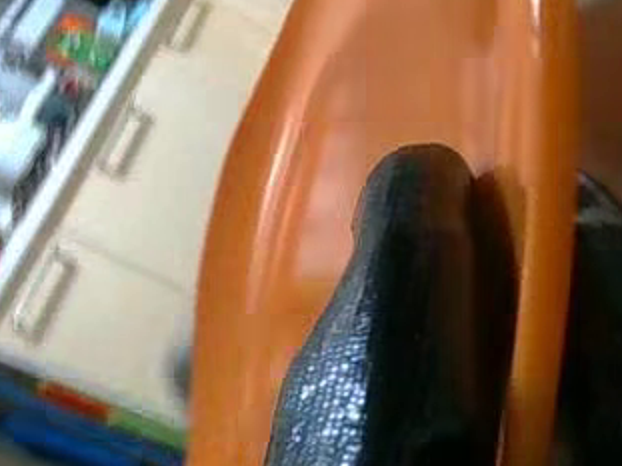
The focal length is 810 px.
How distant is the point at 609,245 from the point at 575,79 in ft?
0.05

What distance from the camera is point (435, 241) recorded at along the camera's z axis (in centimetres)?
7.0

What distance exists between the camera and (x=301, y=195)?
0.22m

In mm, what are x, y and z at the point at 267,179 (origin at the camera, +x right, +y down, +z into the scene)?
(-13, -17, 246)

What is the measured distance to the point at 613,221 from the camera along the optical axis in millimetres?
73

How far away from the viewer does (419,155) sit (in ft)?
0.28

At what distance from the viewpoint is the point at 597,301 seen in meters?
0.07

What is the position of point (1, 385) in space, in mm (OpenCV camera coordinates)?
(-408, 198, 1175)

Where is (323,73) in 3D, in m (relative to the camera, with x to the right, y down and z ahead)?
(0.003, -0.044, 0.219)

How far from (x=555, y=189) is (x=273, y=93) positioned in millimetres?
193

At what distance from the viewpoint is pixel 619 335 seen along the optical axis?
62 mm

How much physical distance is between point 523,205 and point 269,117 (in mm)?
190

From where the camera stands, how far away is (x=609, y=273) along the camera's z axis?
67 mm

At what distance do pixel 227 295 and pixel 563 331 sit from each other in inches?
7.64

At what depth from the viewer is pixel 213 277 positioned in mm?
265

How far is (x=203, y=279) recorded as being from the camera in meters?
0.27
